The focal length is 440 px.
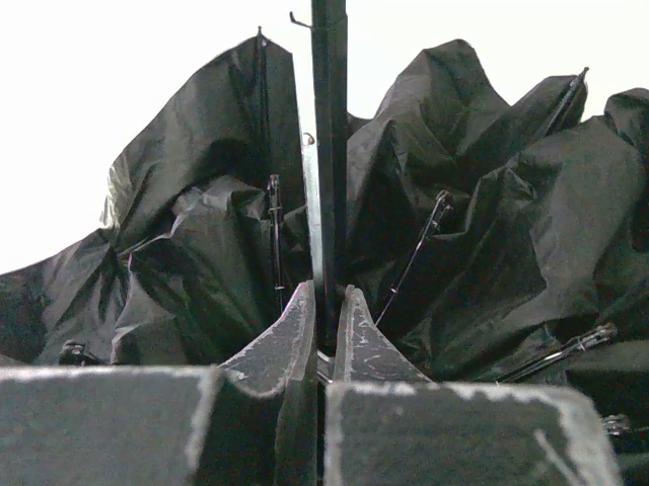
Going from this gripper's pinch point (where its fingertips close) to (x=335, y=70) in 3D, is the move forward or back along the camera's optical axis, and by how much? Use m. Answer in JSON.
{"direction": "back", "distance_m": 0.070}

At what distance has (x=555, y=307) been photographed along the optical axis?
0.208m

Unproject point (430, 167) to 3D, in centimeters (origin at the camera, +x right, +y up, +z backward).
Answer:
(6.7, 4.7, -27.0)

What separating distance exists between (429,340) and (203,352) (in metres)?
0.127

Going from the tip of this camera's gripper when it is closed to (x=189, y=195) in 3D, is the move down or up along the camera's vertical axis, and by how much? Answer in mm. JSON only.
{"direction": "up", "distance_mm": 47}

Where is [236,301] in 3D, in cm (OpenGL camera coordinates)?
(-4.9, -3.3, -25.2)

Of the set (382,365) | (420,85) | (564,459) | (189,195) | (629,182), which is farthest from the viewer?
(420,85)

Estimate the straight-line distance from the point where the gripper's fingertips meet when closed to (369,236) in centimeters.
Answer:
11.5

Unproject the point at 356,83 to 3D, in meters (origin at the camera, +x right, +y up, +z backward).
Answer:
(0.043, 0.211, -0.578)

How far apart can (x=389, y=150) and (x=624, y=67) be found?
0.373 meters

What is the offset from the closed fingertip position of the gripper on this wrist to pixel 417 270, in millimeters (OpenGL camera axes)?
(48, 3, -96)

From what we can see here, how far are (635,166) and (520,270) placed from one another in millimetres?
89

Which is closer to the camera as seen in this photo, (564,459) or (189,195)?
(564,459)

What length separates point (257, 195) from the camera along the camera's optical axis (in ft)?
0.900

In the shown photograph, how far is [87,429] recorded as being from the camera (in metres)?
0.032

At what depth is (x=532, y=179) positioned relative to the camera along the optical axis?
0.248 m

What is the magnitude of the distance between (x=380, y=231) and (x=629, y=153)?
0.149 meters

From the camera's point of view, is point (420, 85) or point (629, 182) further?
point (420, 85)

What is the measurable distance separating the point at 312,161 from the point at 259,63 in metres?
0.241

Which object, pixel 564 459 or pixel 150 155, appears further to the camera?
pixel 150 155

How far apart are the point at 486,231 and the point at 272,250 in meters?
0.125

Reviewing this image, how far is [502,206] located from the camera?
0.248m

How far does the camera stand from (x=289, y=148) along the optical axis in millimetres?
299

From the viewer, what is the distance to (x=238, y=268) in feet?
0.829

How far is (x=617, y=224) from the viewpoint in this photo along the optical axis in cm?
22.1

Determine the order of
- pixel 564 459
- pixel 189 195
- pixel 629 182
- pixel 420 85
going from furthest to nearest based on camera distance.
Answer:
1. pixel 420 85
2. pixel 189 195
3. pixel 629 182
4. pixel 564 459

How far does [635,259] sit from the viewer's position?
223mm
